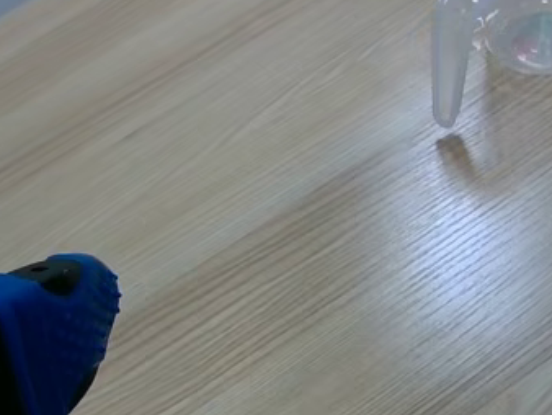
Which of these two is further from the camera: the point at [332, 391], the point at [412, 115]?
point at [412, 115]
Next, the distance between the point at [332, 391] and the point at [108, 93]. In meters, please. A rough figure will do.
0.31
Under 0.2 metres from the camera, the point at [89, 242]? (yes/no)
No.
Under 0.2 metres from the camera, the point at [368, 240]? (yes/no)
No.
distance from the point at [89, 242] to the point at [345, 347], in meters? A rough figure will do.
0.19
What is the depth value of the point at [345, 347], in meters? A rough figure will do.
0.33
